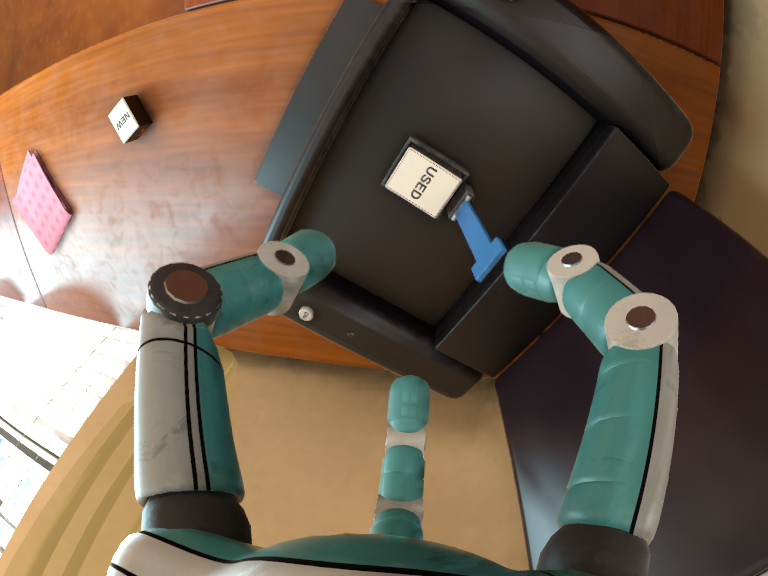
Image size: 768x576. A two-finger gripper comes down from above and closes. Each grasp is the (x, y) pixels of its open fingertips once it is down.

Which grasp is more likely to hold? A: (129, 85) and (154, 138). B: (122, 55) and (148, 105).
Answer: A

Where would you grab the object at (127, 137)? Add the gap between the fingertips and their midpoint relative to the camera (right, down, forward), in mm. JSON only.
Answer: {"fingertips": [[123, 91], [146, 146]], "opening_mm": 89, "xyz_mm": [-327, -222, 361]}

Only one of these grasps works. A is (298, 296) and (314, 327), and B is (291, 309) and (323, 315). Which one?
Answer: B

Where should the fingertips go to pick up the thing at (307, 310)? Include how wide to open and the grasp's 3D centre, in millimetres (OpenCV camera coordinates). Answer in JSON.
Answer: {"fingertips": [[288, 308], [326, 316]], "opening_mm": 39, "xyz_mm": [-76, 24, 356]}

